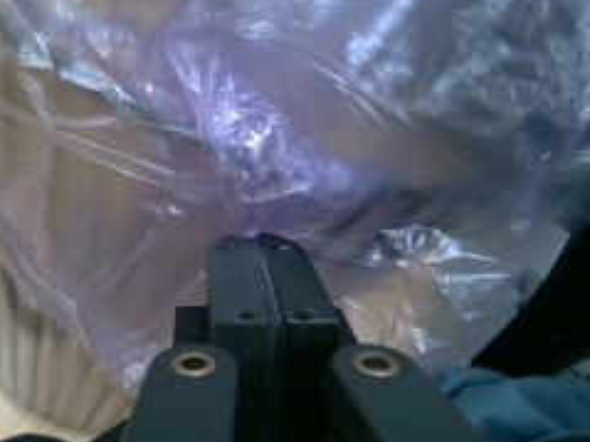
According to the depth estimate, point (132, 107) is 114 mm from the camera.
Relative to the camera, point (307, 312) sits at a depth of 84 mm.
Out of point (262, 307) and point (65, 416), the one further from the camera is point (65, 416).
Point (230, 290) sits 90 mm from the camera.
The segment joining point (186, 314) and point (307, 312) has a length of 27 mm.
